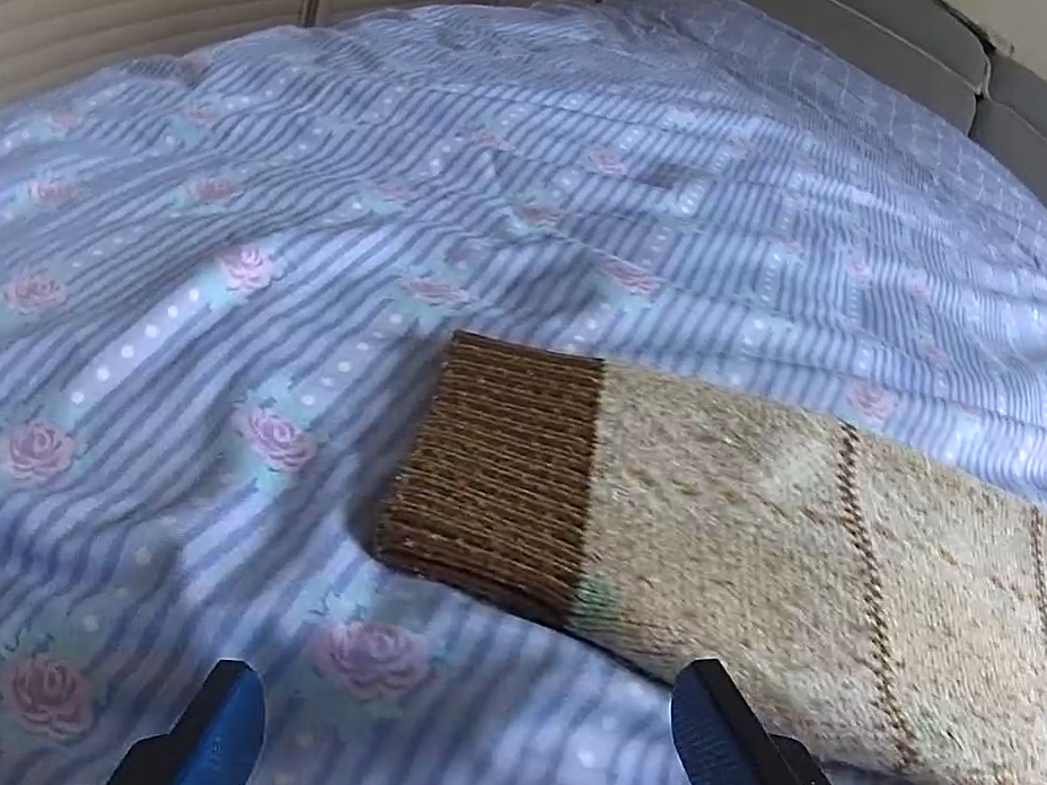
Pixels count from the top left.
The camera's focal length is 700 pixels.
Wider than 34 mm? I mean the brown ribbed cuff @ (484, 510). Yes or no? yes
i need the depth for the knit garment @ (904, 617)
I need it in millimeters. 162 mm
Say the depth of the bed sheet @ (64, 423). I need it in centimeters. 15.0 cm
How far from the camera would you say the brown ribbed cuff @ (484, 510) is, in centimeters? 15.9 cm
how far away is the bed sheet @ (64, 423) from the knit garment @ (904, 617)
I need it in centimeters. 22.5 cm
